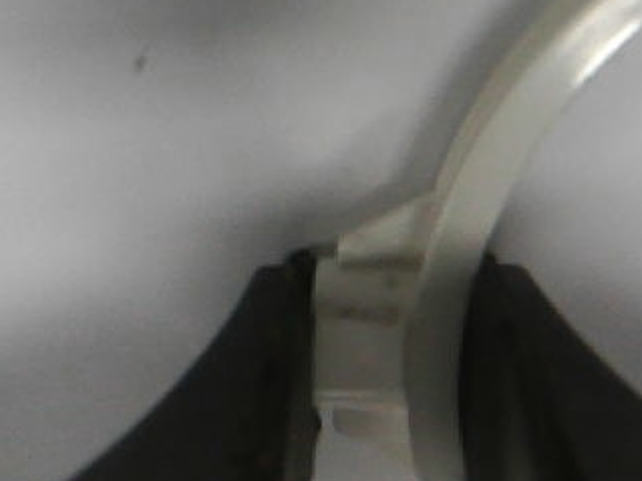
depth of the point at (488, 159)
11.5 cm
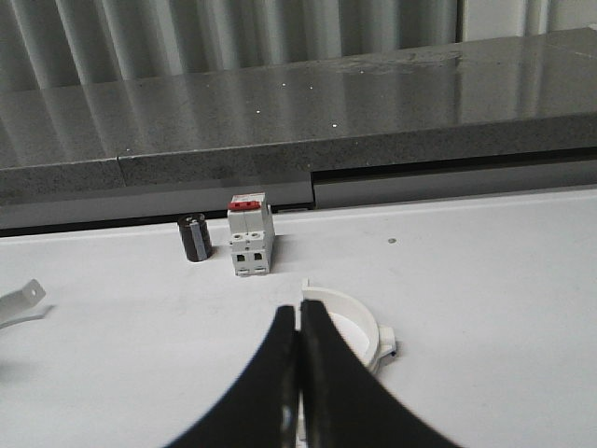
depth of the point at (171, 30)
104.1 cm
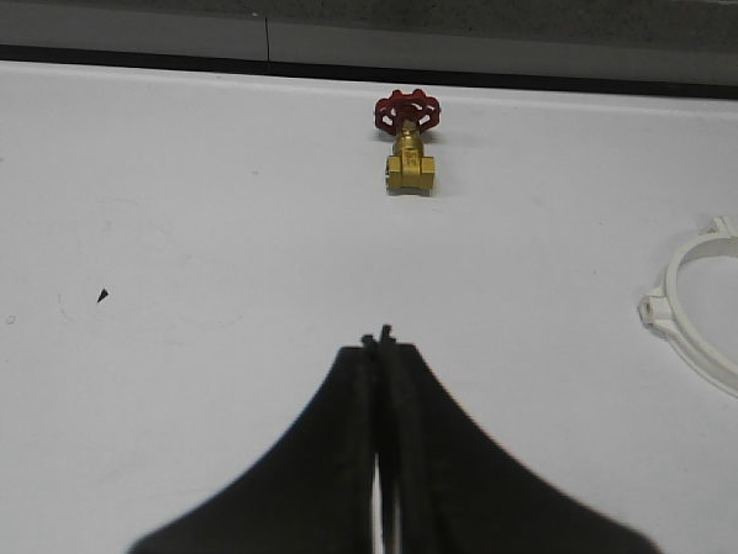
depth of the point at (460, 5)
46.1 cm
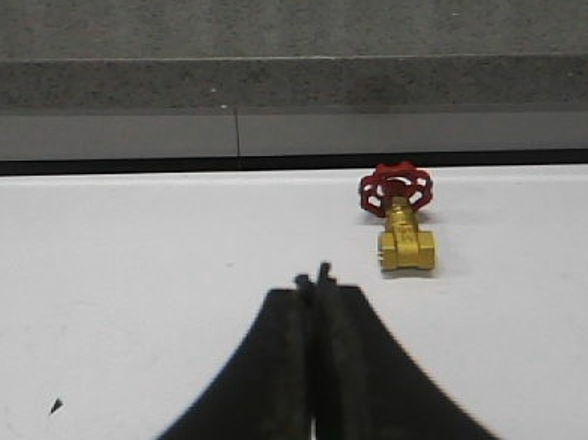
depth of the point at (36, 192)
56.5 cm
